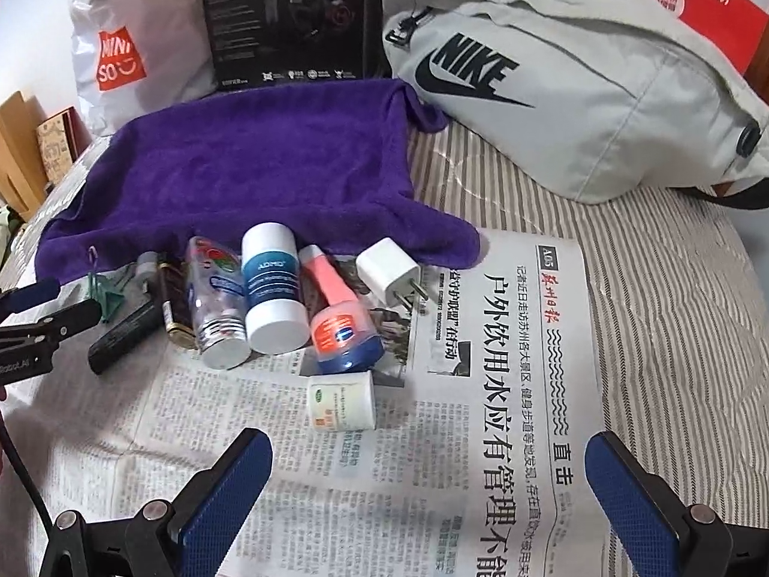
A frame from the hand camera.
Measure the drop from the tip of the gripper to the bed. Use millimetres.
The fingertips are 60 mm off the bed.
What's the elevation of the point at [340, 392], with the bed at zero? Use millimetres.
Measured up from the bed, the point at [340, 392] is at 28 mm.
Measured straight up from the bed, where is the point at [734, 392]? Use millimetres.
Measured up from the bed, the point at [734, 392] is at 0 mm.
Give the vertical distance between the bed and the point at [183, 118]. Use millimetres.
The point at [183, 118] is 24 mm above the bed.
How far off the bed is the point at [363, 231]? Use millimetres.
The point at [363, 231] is 25 mm above the bed.
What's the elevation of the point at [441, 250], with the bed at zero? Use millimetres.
The point at [441, 250] is 15 mm above the bed.
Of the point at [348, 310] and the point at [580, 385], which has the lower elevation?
Of the point at [348, 310] and the point at [580, 385], the point at [580, 385] is lower.
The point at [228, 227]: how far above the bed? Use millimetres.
Relative to the bed, the height of the point at [228, 227] is 32 mm.
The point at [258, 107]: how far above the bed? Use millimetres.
The point at [258, 107] is 21 mm above the bed.
